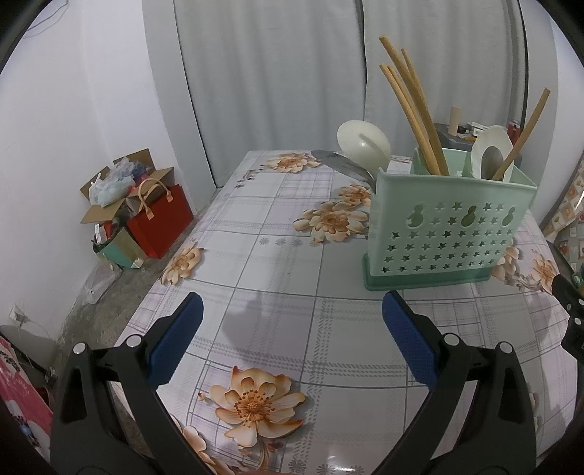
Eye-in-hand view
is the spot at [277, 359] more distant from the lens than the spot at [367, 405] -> yes
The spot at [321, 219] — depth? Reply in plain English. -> 34.9 centimeters.
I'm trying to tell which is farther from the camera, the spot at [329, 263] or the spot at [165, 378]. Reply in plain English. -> That would be the spot at [329, 263].
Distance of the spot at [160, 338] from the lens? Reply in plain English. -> Approximately 6.5 centimeters.
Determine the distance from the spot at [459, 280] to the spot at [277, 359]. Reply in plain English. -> roughly 23.2 centimeters
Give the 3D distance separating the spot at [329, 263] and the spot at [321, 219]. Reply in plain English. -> Best guess: 9.2 centimeters.
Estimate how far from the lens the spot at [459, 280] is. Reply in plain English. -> About 21.8 centimeters from the camera.
